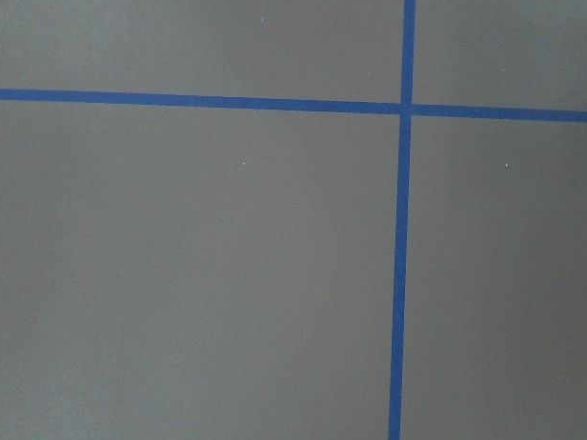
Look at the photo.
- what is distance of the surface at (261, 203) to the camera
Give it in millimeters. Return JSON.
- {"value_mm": 383}
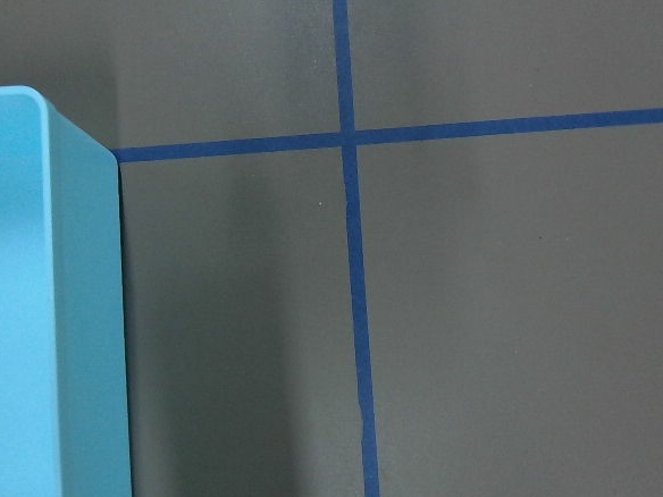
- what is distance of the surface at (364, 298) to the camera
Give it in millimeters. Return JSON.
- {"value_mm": 368}
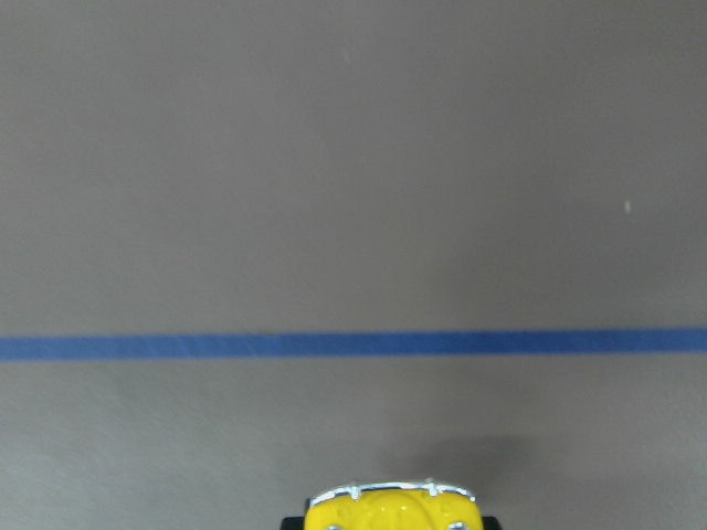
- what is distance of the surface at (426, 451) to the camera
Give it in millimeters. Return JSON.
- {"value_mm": 213}
